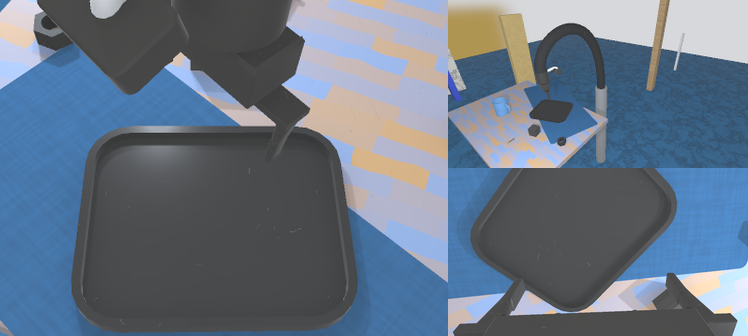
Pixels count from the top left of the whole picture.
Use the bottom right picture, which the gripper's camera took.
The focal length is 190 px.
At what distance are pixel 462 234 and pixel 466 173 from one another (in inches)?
3.07

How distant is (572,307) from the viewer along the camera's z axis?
0.287m

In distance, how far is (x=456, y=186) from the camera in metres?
0.229

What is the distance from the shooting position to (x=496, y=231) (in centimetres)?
24.8

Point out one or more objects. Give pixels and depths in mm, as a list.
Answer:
- tray (572, 228): 254 mm

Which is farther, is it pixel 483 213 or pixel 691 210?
pixel 691 210

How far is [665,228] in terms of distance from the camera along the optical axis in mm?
253

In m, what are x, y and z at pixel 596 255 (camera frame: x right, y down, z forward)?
(-0.002, 0.006, 0.270)

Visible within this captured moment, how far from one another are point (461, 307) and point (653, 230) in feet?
1.002

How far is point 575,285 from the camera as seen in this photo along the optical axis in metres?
0.284

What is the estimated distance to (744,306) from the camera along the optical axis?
327 millimetres

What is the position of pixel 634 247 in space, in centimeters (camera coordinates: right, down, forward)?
(5.2, -0.6, 27.0)

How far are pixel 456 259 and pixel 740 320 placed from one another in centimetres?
46.5

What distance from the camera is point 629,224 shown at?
10.15 inches

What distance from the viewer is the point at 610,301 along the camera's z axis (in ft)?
0.995

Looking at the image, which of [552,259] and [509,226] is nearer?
[509,226]

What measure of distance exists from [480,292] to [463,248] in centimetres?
7.1

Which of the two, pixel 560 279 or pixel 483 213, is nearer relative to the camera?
pixel 483 213
